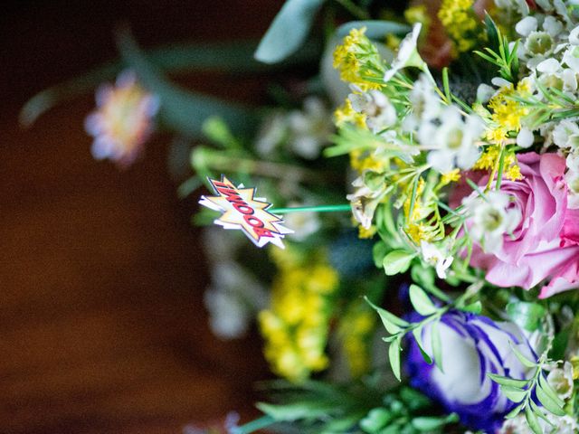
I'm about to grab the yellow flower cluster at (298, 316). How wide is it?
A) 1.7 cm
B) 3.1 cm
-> B
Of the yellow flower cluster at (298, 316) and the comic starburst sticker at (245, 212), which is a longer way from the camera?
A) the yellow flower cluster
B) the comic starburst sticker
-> A
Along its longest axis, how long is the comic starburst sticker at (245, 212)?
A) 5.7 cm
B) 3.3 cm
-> B
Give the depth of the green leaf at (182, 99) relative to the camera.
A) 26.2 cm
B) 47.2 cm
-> B
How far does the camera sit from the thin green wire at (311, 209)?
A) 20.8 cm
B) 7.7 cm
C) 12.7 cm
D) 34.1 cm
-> D
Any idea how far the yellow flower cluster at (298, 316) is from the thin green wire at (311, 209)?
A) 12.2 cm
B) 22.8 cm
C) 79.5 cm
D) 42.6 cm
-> A
